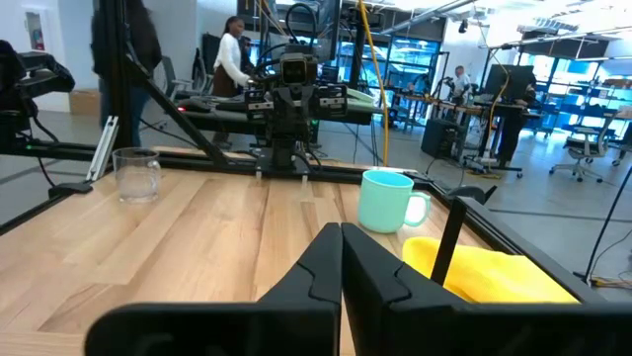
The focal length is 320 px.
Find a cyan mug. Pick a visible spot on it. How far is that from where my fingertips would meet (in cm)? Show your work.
Where the fingertips would meet: at (346, 235), depth ≈ 10.9 cm
Cyan mug: at (387, 192), depth ≈ 52.6 cm
Ahead = object depth − fingertip depth = 52.6 − 10.9 = 41.7 cm
Right of the fingertips ≈ 10.8 cm
Down from the fingertips ≈ 0.0 cm
Straight-line distance = √(ahead² + right² + down²) = √(41.7² + 10.8² + 0.0²) = 43.1 cm
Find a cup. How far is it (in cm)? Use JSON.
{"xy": [136, 167], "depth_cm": 53.4}
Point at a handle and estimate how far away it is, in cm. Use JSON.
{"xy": [425, 196], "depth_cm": 73.1}
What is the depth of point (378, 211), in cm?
54.1
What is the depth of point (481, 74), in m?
4.84
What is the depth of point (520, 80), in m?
3.95
